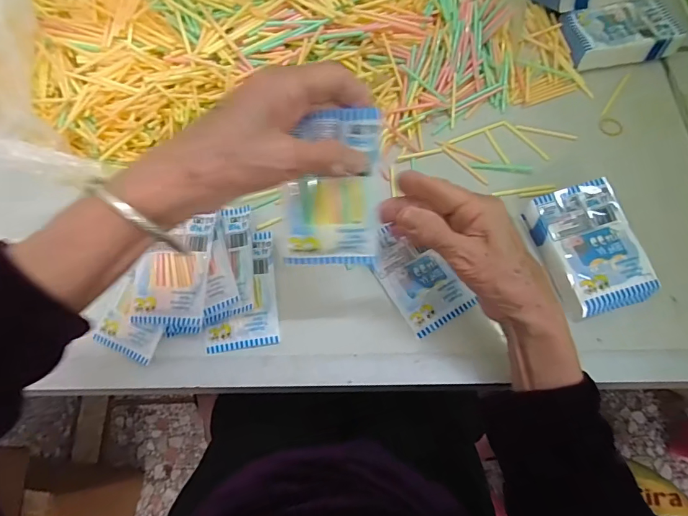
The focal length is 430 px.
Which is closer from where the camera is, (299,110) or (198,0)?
(299,110)

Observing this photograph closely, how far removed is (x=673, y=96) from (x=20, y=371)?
58.9 cm

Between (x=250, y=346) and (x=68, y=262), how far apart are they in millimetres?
183

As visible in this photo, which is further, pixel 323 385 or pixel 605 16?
pixel 605 16

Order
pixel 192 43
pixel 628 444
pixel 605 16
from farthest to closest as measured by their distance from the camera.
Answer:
pixel 628 444
pixel 605 16
pixel 192 43

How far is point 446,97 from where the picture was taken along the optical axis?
44.2 centimetres

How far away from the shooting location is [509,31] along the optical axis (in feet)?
1.504

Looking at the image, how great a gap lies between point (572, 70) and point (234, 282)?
1.337 feet

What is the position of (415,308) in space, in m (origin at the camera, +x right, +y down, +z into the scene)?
(0.063, 0.043, 0.371)

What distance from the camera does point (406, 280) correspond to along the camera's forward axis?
382 mm

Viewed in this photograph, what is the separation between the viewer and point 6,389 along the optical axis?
0.235 m

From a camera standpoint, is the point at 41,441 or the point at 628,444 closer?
the point at 628,444

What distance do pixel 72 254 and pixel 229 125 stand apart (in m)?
0.099

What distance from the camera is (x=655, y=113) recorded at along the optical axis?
17.19 inches

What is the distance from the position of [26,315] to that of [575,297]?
0.376m

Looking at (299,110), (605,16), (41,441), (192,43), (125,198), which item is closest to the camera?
(125,198)

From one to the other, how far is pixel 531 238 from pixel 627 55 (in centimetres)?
23.1

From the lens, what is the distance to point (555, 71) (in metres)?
0.450

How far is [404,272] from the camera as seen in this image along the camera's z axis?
384 millimetres

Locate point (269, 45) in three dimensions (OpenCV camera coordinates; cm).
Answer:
(-7.1, -20.5, 41.4)

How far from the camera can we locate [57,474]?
828mm

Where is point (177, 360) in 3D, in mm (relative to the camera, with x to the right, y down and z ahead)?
(-140, 87, 371)

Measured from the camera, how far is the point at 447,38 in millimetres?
448
